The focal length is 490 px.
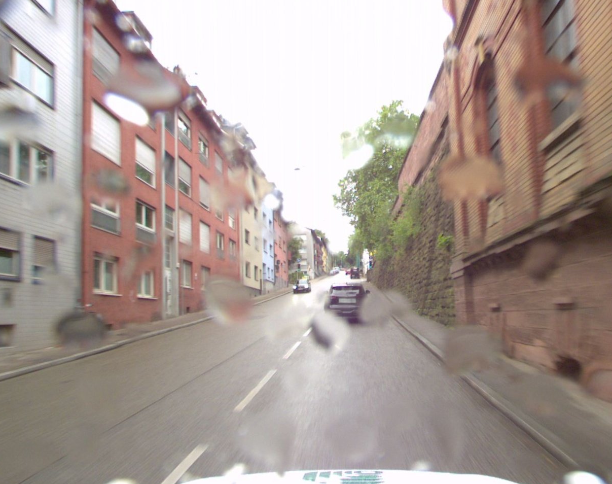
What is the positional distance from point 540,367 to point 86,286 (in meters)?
14.6

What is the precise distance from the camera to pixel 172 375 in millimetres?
9061

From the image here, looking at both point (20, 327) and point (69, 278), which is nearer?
point (20, 327)

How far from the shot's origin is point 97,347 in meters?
14.6

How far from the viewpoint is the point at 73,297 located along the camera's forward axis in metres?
16.3

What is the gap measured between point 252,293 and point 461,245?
3346 centimetres

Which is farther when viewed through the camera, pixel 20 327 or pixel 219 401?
pixel 20 327

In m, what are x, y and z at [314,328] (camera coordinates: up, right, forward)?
(-3.10, 0.33, 17.51)

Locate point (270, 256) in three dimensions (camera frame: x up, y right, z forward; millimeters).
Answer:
(-1736, -3803, 53495)

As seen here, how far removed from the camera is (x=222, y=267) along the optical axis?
3459 cm

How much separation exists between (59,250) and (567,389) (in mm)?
14749

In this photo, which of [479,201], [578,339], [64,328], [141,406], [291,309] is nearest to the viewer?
[578,339]

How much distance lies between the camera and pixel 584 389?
6.04m

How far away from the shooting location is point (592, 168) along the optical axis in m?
5.88

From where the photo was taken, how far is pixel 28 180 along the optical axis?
15098 millimetres

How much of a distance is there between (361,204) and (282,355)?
53181 mm

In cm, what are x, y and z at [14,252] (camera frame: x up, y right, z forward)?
(-40, -954, 1687)

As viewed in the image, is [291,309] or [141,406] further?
[291,309]

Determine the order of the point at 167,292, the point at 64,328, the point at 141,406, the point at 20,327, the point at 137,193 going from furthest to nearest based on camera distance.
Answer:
1. the point at 167,292
2. the point at 137,193
3. the point at 64,328
4. the point at 20,327
5. the point at 141,406

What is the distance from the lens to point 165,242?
952 inches

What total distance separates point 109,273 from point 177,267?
6475mm

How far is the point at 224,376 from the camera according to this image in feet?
28.4

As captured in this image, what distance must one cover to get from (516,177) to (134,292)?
16.5 meters
